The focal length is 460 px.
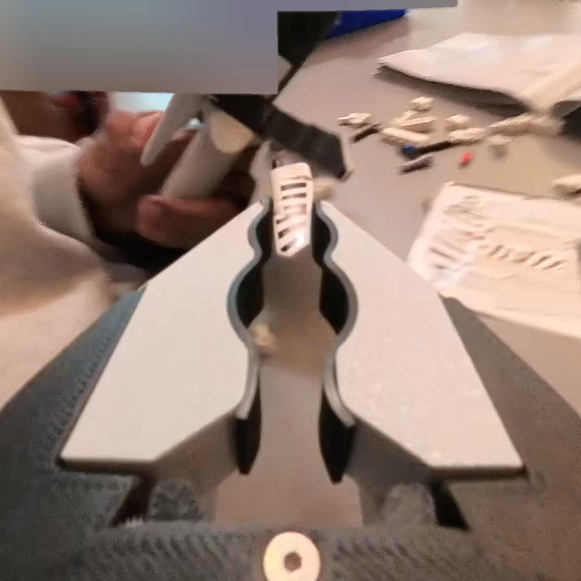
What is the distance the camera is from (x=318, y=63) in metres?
0.51

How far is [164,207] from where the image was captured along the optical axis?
0.23 metres

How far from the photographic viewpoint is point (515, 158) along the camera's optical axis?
314mm

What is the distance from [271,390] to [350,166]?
0.20 m

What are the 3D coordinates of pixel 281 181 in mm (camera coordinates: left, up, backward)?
(3, 37, -151)

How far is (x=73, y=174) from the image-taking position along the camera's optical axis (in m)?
0.26

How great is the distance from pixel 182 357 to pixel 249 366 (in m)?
0.01

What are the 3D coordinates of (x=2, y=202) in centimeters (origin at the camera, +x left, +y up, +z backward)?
(14.4, 4.6, -22.9)

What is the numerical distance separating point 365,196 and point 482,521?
26.9 centimetres

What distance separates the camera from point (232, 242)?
11.0 centimetres

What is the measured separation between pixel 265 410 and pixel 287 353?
3.1 centimetres

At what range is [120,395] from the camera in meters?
0.07

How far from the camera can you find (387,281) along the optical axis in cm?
9.8

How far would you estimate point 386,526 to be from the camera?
0.06 metres

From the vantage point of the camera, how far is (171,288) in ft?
0.32

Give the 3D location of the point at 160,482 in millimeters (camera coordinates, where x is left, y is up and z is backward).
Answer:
(18, -25, -66)
